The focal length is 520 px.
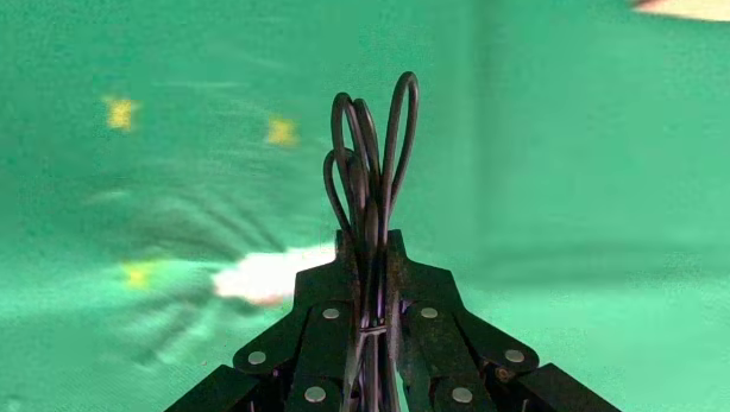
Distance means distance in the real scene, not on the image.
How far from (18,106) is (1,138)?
0.015 m

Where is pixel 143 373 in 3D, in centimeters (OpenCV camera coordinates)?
(-9.7, 7.3, 21.6)

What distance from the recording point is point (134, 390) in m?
0.215

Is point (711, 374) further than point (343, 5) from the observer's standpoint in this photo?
Yes

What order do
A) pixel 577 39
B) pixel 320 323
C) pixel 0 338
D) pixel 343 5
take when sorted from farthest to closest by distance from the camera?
pixel 577 39
pixel 343 5
pixel 0 338
pixel 320 323

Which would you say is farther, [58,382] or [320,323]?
[58,382]

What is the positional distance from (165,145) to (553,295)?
0.687 feet

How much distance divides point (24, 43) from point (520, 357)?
0.724 ft

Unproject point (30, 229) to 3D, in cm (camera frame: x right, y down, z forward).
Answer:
(-13.8, 1.0, 20.4)

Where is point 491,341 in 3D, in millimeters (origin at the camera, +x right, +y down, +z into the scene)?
(25, 27, 105)

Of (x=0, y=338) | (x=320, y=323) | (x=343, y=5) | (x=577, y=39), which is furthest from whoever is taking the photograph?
(x=577, y=39)

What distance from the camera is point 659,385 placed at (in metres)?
0.302

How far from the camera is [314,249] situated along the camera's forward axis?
0.790 ft

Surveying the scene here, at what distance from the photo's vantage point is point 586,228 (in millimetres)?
287

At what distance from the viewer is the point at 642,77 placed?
300 mm

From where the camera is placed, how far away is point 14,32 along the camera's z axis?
0.671 feet

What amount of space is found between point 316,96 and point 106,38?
0.093 metres

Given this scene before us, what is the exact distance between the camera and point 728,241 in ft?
1.045

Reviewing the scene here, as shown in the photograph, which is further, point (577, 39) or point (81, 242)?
point (577, 39)

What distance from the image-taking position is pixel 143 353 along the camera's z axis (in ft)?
0.711

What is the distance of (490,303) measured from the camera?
0.269m

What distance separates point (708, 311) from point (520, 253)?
13.3 cm

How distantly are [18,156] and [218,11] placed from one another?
0.341ft
